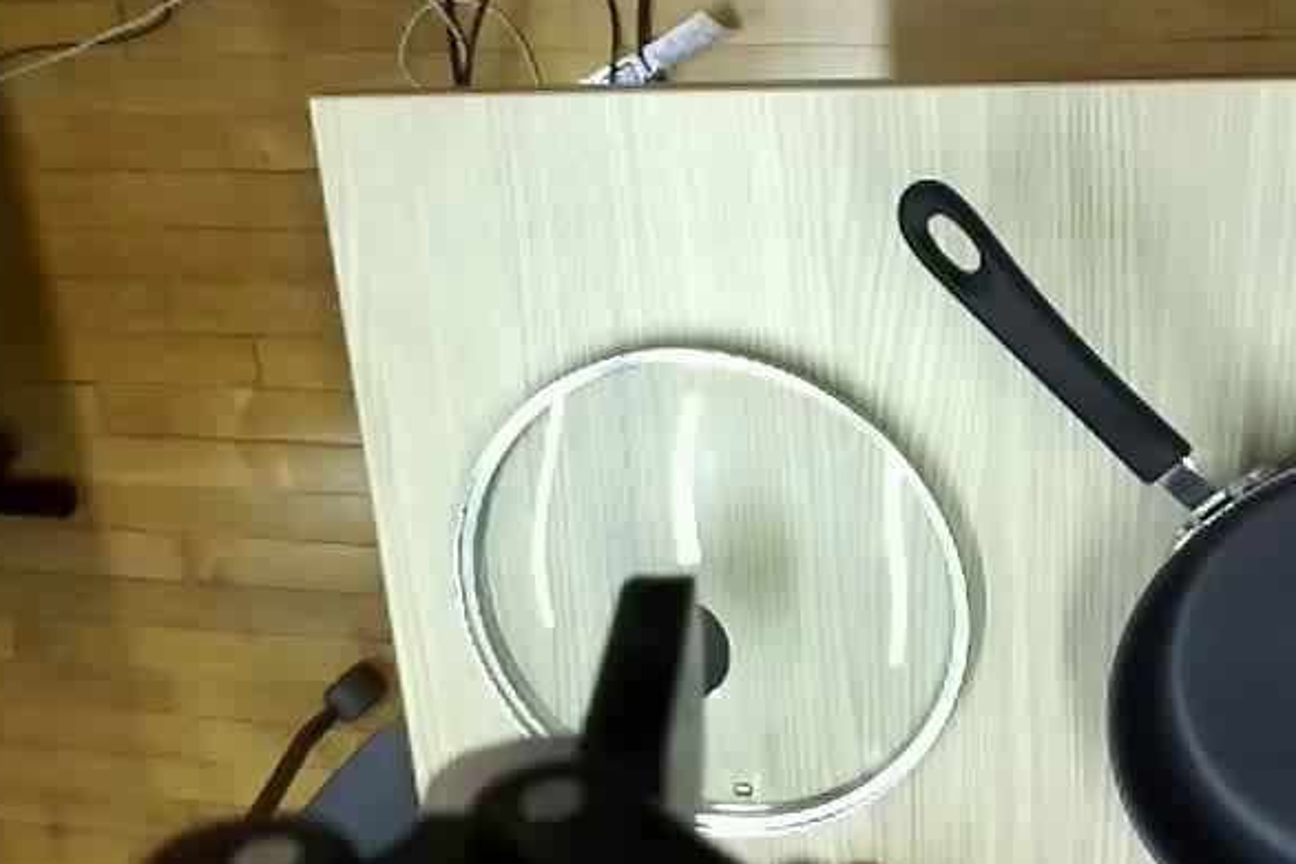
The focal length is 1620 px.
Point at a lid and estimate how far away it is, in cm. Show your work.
Position in the image: (675, 465)
Edges: (483, 454), (950, 714)
Span in the image = √((950 − 483)² + (714 − 454)²) = 534 px
Physical span ≈ 27.9 cm
Distance from the camera = focal length × physical span ÷ span in the image = 1620 × 27.9 ÷ 534 = 84.6 cm
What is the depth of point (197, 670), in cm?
211.8
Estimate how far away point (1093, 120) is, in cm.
72.3
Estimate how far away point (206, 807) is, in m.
2.195
